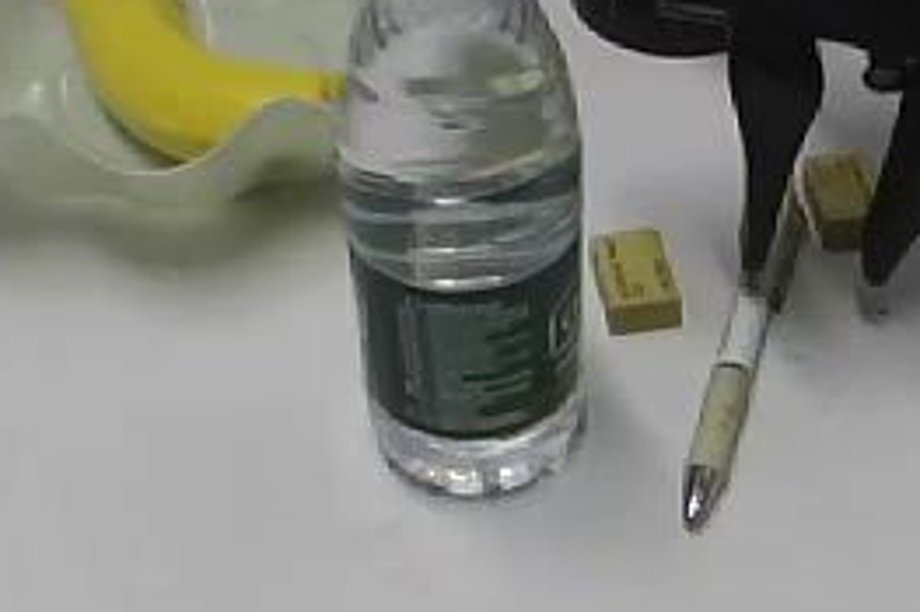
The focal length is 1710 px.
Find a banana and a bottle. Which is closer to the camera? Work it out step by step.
Banana: pixel (180, 96), depth: about 52.2 cm
Bottle: pixel (460, 117), depth: about 36.6 cm
Comparison: 36.6 < 52.2
Closer to the camera: bottle
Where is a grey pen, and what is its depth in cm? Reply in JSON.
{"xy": [722, 414], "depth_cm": 47.3}
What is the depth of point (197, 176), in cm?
49.2
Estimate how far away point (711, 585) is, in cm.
43.8
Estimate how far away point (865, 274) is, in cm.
49.3
